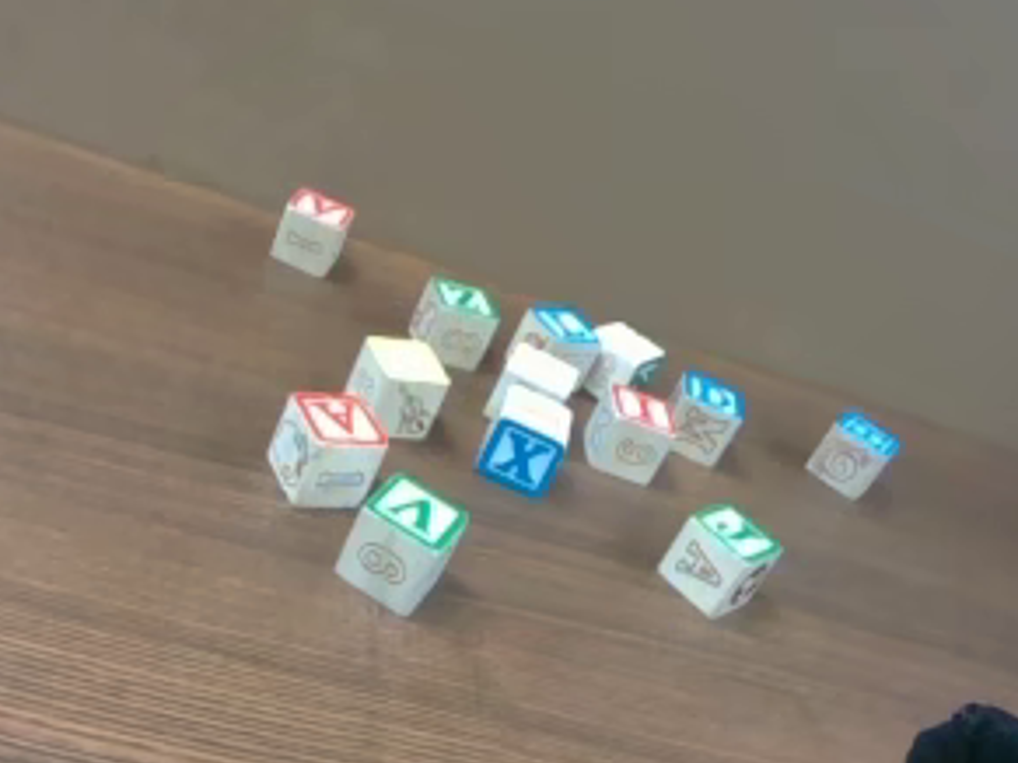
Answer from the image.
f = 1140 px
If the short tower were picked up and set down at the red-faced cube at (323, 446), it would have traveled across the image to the left.
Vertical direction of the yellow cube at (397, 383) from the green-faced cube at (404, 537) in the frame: up
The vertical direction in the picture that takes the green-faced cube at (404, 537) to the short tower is up.
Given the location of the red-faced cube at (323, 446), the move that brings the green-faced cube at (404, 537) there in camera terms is 3 cm left, 3 cm up and 3 cm forward.
